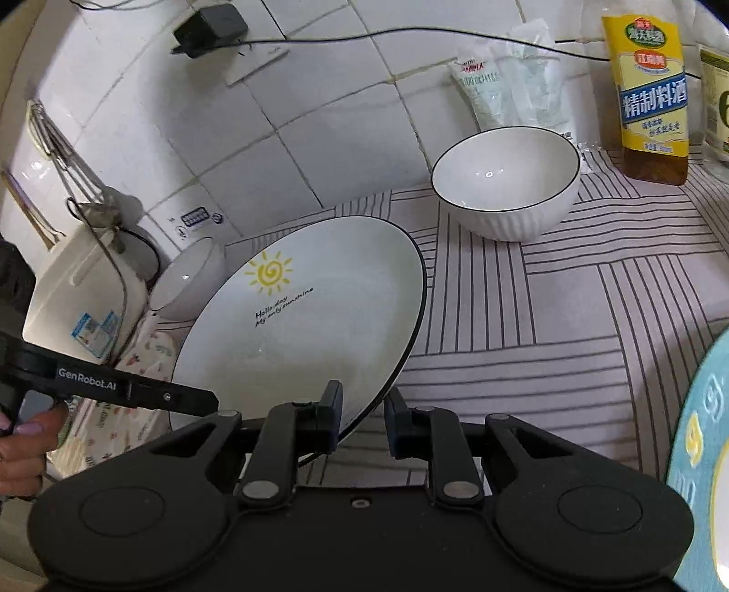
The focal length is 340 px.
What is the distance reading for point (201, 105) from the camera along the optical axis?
31.3 cm

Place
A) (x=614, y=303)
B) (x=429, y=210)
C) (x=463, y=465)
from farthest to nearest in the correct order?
(x=429, y=210) → (x=614, y=303) → (x=463, y=465)

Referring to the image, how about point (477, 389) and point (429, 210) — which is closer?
point (477, 389)

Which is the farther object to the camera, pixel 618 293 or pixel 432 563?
pixel 618 293

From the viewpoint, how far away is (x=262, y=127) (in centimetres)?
33.4

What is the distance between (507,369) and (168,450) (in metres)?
0.18

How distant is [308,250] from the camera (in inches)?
9.11

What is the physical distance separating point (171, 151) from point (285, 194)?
17.7 cm

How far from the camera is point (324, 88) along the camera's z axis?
291 mm

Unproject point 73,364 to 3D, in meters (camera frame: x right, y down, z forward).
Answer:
(-0.142, 0.026, 0.119)

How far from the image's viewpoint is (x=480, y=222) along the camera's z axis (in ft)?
0.69

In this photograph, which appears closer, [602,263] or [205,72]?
[602,263]

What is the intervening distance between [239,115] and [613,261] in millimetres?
396

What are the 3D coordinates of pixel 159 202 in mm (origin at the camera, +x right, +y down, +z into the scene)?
(-319, -172, 442)

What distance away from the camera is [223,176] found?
39.6cm

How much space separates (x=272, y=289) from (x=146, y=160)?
351 mm

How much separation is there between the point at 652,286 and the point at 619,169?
0.517ft

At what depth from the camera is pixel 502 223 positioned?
8.00 inches

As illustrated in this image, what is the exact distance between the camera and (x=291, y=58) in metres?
0.27

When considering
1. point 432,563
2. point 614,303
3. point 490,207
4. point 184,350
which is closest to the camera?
point 432,563

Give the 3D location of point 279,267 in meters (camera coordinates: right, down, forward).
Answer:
(-0.060, -0.033, 0.238)

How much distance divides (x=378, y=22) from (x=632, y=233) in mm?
284

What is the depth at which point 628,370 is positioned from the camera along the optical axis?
146 mm
